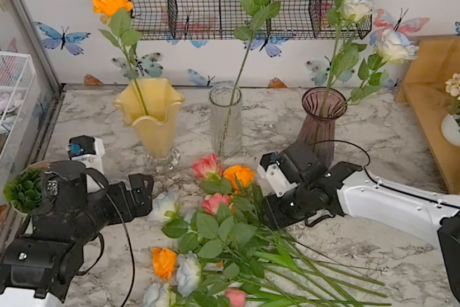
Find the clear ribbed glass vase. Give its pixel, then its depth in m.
(224, 105), 0.956 m
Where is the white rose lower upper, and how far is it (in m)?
(188, 272), 0.835 m
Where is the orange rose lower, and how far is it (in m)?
(165, 260), 0.860 m
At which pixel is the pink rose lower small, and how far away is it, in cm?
(238, 298), 83.3 cm
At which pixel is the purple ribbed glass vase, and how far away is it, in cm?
(321, 105), 95.0 cm
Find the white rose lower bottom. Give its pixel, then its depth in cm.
(154, 302), 79.6 cm
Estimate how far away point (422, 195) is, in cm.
55.7
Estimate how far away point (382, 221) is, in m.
0.604
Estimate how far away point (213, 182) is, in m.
0.984
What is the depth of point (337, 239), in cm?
94.0
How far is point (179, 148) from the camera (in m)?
1.103
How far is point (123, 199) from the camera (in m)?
0.646
